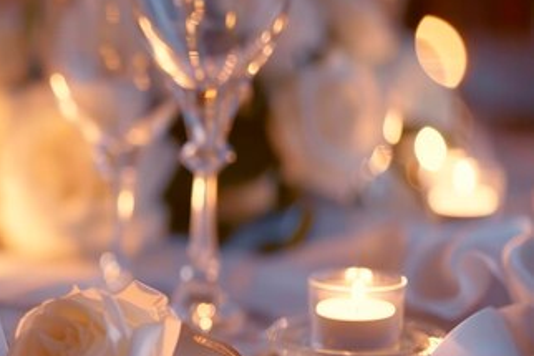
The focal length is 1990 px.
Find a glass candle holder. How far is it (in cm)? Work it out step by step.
Pixel: (357, 308)
Edges: (310, 310), (403, 308)
Span in pixels = √((403 - 310)² + (310 - 308)²) = 93 px
Real span ≈ 4.5 cm
Depth = focal length · real span / span in pixels = 1990 · 4.5 / 93 = 96.3 cm
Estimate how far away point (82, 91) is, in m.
1.159
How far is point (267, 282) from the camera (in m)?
1.192
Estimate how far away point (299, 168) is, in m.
1.269
